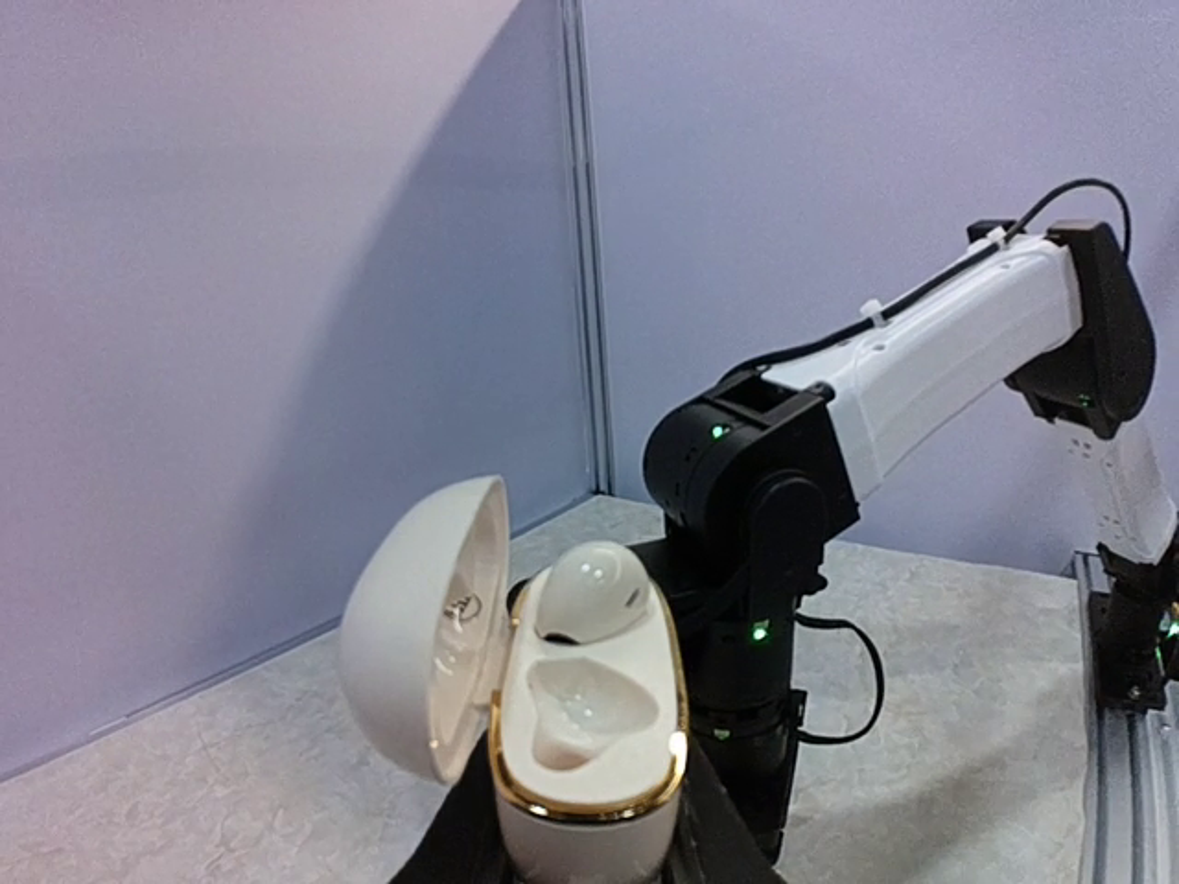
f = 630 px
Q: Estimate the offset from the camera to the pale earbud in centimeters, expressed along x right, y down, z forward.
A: (0.2, 2.1, 8.1)
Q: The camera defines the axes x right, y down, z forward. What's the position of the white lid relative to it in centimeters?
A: (-1.9, 2.3, 7.0)
